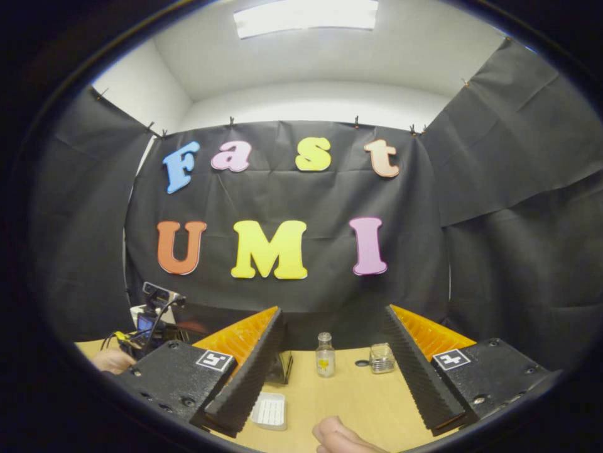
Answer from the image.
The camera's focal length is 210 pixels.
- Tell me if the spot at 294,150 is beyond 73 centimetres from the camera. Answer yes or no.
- Yes.
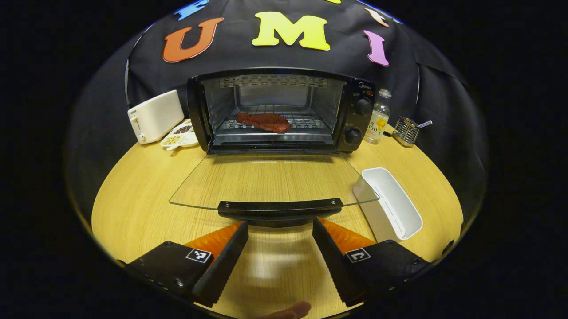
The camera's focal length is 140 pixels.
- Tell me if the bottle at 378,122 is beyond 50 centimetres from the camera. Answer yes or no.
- No.
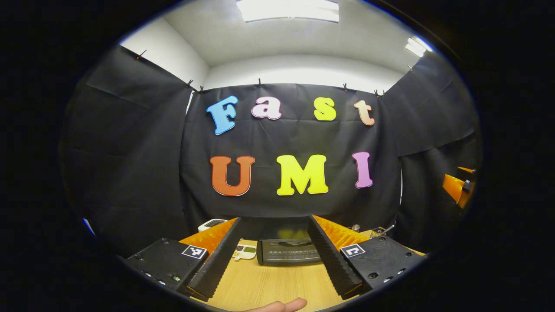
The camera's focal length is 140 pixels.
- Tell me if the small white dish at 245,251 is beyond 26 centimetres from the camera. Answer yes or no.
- Yes.
